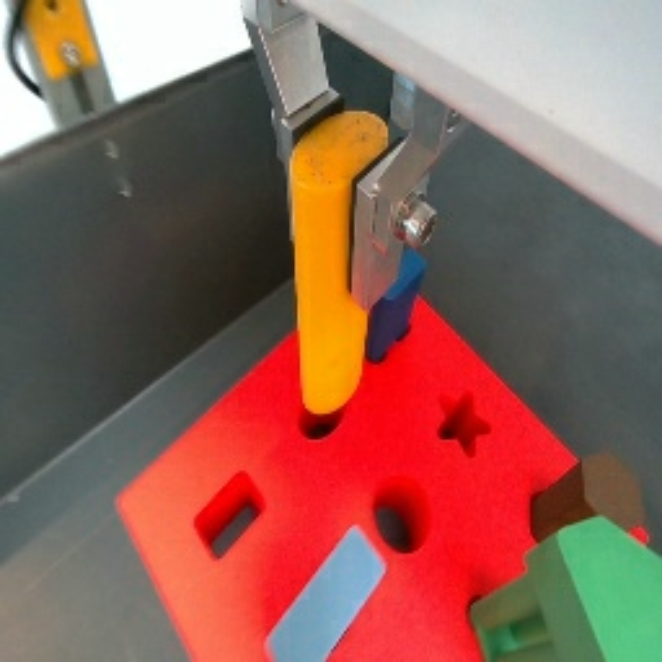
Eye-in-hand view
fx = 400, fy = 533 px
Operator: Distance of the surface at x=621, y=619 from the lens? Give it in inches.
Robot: 5.1 in
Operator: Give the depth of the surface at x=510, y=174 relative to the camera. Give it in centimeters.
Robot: 31.9 cm
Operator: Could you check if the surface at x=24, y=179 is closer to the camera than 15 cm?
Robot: no
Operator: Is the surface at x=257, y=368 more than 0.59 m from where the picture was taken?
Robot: no
